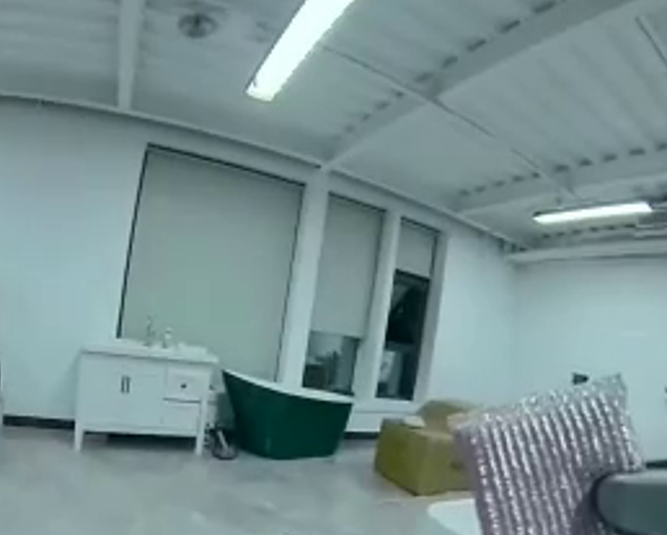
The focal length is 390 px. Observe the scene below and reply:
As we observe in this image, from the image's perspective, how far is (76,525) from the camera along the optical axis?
1.299 metres

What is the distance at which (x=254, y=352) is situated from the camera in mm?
3541

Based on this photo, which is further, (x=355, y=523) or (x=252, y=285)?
(x=252, y=285)

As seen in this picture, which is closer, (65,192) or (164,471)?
(164,471)

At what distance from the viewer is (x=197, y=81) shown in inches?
113.48

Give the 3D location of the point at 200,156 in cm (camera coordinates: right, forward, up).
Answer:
(-116.2, 341.4, 102.8)

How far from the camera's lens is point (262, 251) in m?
3.681

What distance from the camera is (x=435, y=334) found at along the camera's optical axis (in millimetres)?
4449

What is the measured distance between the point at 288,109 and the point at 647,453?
4.809m

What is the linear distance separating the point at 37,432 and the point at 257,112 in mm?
3159

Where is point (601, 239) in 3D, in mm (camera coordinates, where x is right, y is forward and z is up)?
(3126, 4273, 447)

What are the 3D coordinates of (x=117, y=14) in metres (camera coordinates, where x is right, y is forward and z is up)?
(-1.260, 2.101, 1.641)

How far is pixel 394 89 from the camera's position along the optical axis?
2.862 m

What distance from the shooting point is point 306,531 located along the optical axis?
1738 millimetres

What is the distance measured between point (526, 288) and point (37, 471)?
5.642 m

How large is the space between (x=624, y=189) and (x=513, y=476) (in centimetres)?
438.7

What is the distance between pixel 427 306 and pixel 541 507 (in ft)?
15.132

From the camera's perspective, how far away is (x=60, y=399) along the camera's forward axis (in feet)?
8.141

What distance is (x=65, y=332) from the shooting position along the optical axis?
259.3 centimetres

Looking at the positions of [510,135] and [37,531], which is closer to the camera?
[37,531]

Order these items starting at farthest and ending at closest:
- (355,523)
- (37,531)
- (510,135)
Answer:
(510,135) → (355,523) → (37,531)

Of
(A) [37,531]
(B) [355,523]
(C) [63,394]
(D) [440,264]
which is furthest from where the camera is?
(D) [440,264]

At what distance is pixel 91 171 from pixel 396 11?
8.114 feet
